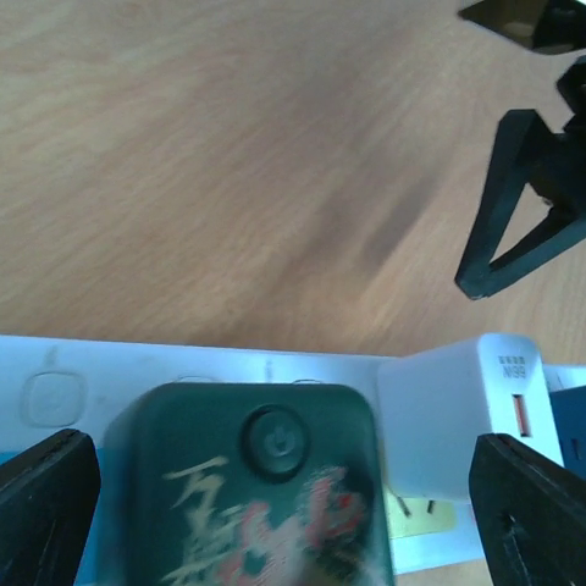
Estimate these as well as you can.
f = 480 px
The TCP must translate sideways to align with the white plug at x=447, y=396, by 5.1 cm right.
The fingertips would come level with the white plug at x=447, y=396 after a forward move of 5.2 cm.
